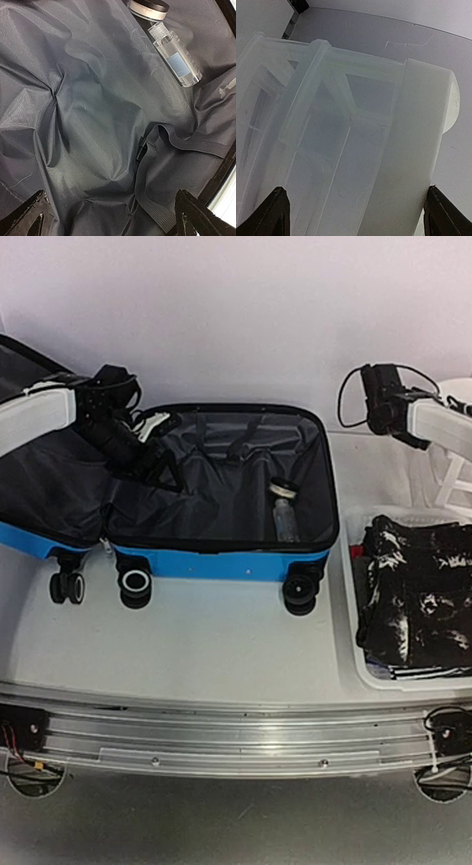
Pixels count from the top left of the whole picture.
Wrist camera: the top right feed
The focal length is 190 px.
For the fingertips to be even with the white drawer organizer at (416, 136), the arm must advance 1.3 centimetres.
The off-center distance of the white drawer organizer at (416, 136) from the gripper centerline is 2.8 centimetres to the right.
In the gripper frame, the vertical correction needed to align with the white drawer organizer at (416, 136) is 3.3 centimetres up.
